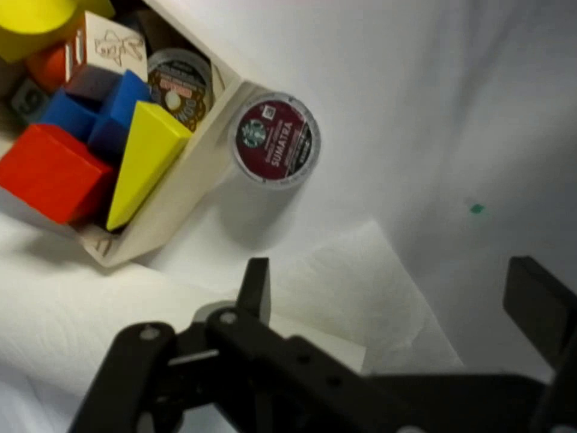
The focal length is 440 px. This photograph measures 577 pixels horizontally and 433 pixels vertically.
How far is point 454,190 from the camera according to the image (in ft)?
0.835

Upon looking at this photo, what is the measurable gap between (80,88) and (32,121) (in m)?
0.069

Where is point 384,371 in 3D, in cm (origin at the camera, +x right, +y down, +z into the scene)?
(6.2, 10.0, 28.0)

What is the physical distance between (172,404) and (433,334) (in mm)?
198

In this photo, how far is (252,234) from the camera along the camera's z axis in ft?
0.966

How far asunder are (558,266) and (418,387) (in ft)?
0.653

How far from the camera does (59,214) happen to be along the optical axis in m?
0.218

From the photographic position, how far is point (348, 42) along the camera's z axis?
0.259 metres

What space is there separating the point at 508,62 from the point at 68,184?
0.779 feet

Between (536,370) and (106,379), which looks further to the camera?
(536,370)

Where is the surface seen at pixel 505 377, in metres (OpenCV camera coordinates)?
(0.047, 0.035, 0.093)

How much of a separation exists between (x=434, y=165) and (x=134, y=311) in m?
0.191

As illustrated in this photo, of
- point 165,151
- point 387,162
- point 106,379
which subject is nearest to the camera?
point 106,379

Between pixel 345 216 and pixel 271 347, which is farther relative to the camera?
pixel 345 216

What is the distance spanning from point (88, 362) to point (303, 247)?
13.9 cm

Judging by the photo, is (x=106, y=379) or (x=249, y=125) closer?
(x=106, y=379)

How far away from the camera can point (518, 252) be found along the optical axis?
249 mm

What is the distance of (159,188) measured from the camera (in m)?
0.234

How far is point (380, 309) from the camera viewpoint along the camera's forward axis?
0.276 metres

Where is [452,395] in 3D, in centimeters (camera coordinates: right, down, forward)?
(3.3, 3.6, 8.8)

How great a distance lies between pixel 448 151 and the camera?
0.828 ft

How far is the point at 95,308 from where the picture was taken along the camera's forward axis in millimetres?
251

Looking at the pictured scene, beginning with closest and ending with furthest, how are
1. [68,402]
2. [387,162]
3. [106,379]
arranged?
[106,379]
[387,162]
[68,402]
